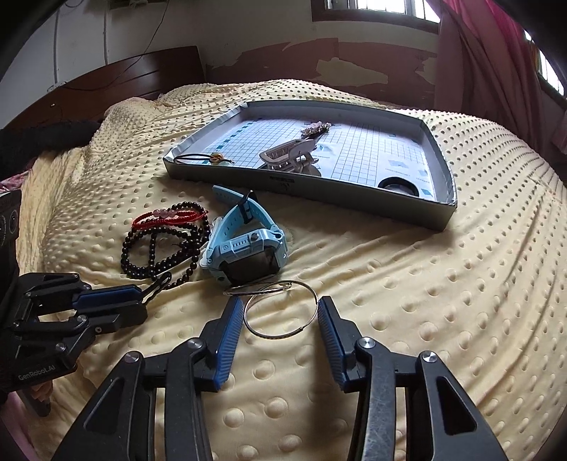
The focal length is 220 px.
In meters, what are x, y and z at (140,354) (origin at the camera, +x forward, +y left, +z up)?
(0.065, 0.054, -0.042)

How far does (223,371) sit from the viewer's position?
0.071 m

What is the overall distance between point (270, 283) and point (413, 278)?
3.87 inches

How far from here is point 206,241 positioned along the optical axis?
0.594ft

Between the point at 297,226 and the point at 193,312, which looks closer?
the point at 193,312

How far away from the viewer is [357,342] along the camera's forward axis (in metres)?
0.078

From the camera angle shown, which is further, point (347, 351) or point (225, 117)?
point (225, 117)

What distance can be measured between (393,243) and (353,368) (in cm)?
11.6

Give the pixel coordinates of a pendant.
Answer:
(198, 159)

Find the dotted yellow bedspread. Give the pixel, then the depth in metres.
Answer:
(425, 301), 0.110 metres

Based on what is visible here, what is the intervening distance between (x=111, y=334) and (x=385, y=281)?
205 mm

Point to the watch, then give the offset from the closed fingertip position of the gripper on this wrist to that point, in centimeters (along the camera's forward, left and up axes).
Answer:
(247,245), offset (0.6, 2.1, 3.8)

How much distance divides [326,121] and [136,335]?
39.7 centimetres

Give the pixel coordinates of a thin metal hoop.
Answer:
(309, 321)

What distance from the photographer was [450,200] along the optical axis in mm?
152

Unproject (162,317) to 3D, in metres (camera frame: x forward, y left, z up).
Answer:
(0.134, 0.084, -0.050)

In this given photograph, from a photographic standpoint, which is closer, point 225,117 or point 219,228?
point 219,228

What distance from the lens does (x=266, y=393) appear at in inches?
3.56

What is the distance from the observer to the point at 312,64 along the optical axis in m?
0.844

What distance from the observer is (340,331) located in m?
0.086

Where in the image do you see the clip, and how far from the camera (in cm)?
[158,285], 15.4 cm

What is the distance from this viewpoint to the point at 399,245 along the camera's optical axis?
0.153m
